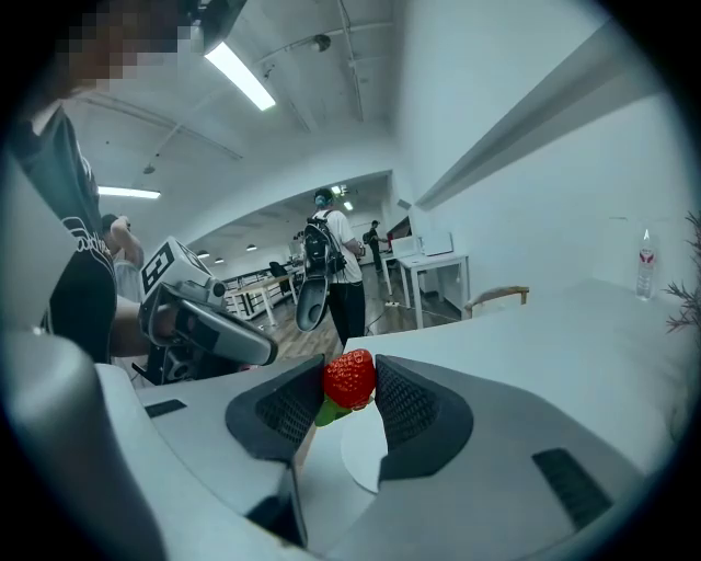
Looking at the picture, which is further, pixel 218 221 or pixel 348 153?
pixel 218 221

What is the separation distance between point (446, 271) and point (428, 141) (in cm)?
141.5

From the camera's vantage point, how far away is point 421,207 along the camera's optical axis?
2155 millimetres

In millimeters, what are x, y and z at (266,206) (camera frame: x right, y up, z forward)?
(-1498, 1283, 2660)

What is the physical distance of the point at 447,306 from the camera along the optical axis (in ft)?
6.394

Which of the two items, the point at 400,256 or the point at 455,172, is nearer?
the point at 455,172

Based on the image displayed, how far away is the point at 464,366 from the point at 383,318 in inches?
75.88

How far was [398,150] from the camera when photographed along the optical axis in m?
2.122

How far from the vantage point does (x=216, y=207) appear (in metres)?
2.801

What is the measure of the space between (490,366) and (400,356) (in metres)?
0.186

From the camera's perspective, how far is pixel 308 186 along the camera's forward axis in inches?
97.87

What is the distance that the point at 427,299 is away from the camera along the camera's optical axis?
230.2 centimetres

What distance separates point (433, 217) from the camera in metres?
1.967

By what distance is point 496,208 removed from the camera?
2.736ft

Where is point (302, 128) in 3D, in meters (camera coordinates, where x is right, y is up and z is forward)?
(-0.835, 2.636, 2.281)

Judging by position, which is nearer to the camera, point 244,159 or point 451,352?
point 451,352

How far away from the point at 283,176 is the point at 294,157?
15.56 inches
